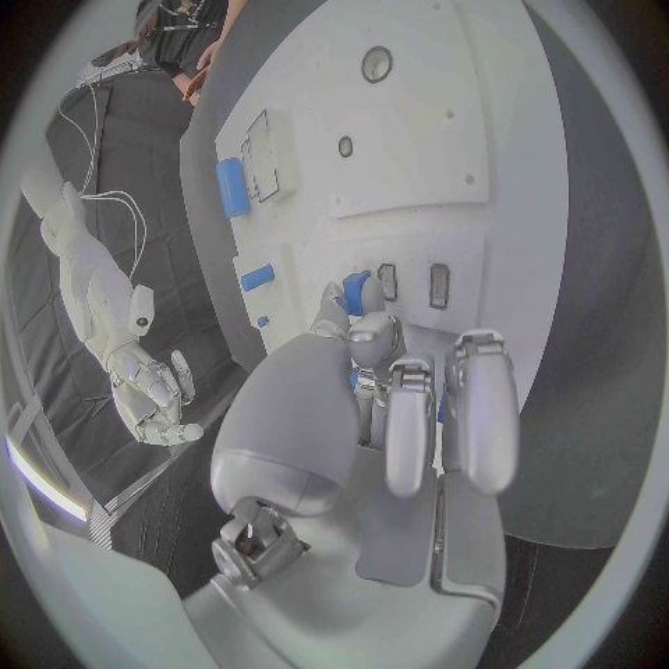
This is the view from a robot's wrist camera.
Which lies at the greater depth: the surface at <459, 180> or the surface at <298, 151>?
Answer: the surface at <298, 151>
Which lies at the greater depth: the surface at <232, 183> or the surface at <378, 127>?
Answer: the surface at <232, 183>
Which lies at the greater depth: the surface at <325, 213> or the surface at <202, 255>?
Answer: the surface at <202, 255>
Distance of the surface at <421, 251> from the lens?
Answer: 10.7 cm
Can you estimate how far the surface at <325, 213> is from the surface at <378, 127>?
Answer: 7.2 cm
